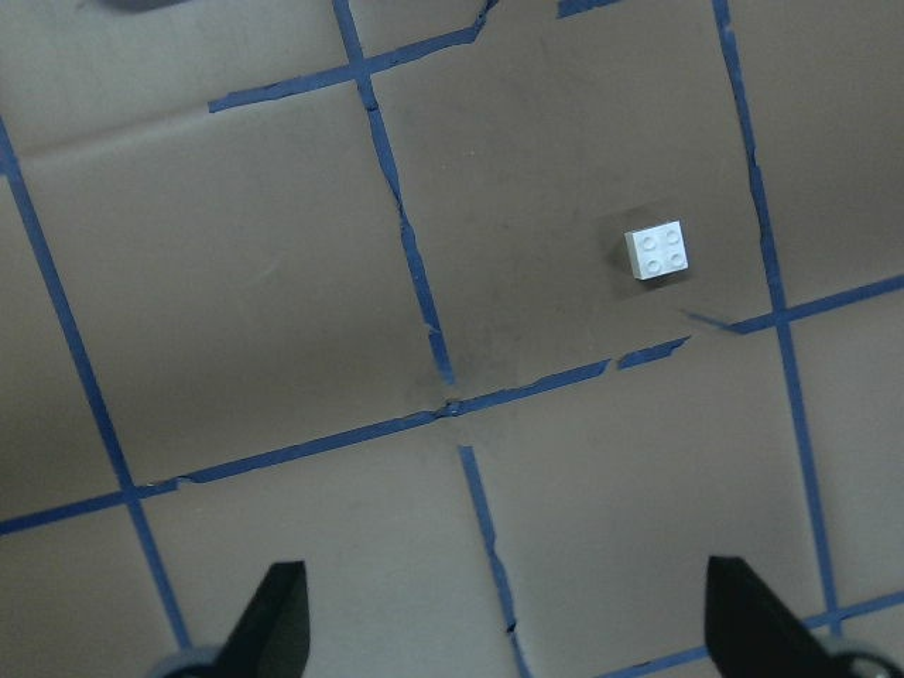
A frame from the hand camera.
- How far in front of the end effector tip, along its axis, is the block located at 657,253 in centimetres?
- 28.6 cm.
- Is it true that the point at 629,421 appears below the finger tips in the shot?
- No.
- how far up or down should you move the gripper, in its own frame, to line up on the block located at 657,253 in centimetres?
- Looks like 8.3 cm up.
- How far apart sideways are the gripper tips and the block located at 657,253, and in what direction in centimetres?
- Estimate: 12.1 cm right.
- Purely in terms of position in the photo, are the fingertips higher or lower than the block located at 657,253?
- In the photo, the fingertips appear lower than the block located at 657,253.
